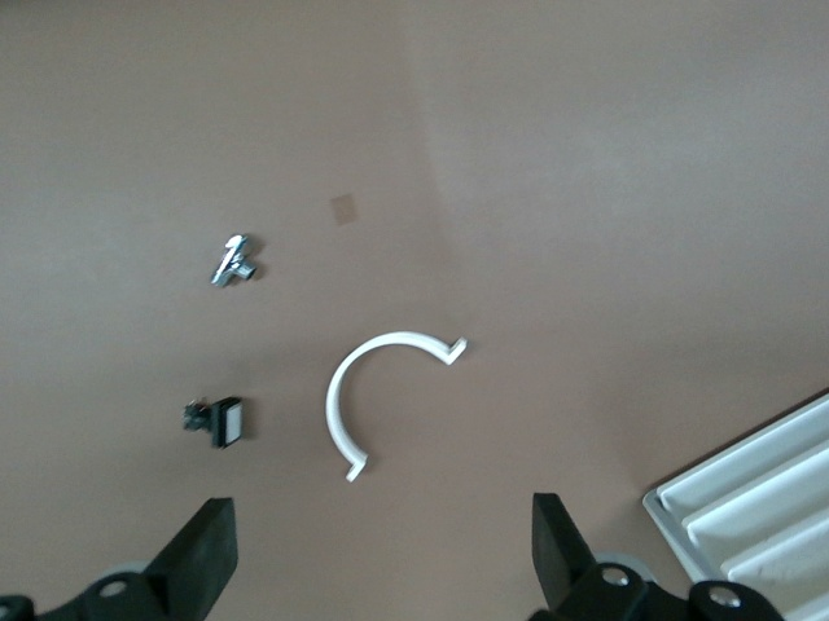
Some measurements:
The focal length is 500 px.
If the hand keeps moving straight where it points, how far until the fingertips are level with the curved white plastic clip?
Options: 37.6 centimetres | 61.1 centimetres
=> 37.6 centimetres
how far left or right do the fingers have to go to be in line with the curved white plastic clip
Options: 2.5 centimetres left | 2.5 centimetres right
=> 2.5 centimetres right
